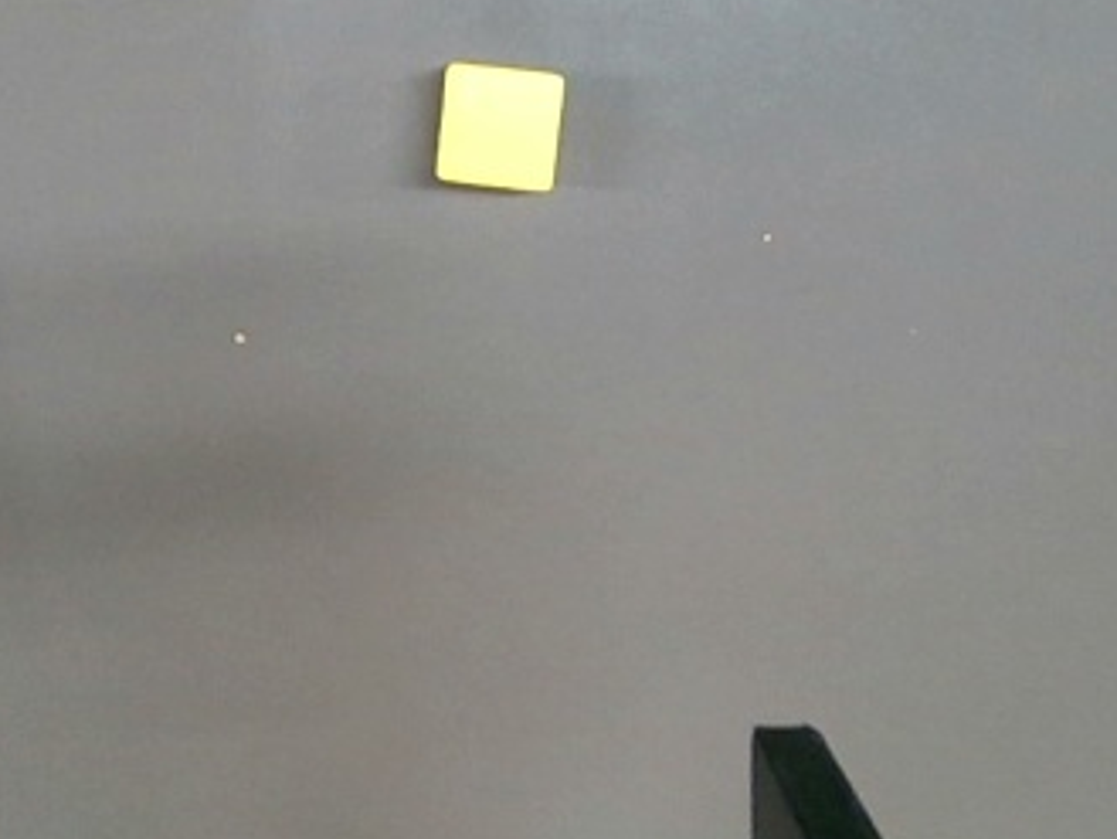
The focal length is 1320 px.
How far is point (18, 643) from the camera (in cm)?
62.8
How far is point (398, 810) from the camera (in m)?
0.640
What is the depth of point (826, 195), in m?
0.596
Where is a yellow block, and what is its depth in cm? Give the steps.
Position in the image: (504, 123)
Edges: (491, 193), (506, 65)
Apparent size = sqrt((506 - 491)^2 + (193 - 65)^2) = 129 px
True size: about 5.4 cm
Distance from the camera = focal length * true size / apparent size = 1320 * 5.4 / 129 = 55.3 cm
